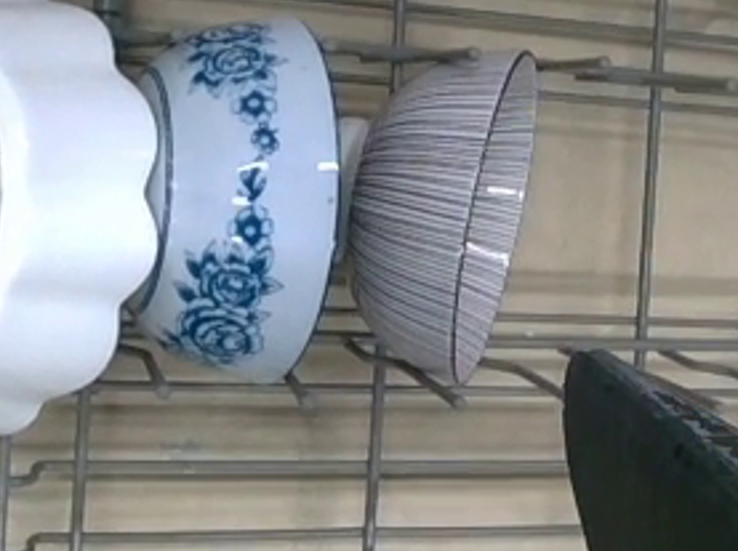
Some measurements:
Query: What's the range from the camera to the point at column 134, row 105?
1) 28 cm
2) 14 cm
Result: 1)
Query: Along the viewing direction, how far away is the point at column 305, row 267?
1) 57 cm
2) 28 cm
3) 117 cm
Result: 2)
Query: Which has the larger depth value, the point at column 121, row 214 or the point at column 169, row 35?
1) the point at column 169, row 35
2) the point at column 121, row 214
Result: 1)
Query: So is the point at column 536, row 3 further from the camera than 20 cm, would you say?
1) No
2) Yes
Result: 2)
